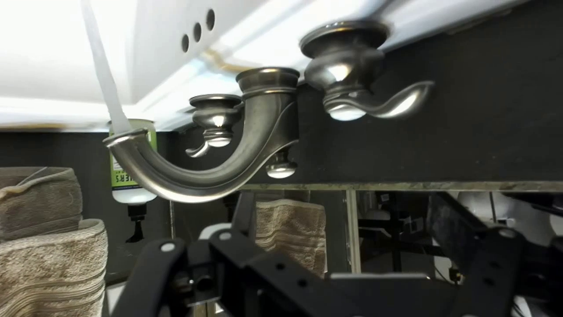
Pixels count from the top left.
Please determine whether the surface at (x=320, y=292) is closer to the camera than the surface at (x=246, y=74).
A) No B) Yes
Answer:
B) Yes
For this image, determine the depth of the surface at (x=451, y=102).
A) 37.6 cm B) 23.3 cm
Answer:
B) 23.3 cm
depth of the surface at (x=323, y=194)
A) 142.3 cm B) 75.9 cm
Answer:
B) 75.9 cm
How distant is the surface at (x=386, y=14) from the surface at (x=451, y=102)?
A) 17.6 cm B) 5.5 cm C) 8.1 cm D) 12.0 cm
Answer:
C) 8.1 cm
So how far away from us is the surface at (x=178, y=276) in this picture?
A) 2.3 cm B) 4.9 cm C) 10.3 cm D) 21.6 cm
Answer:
C) 10.3 cm
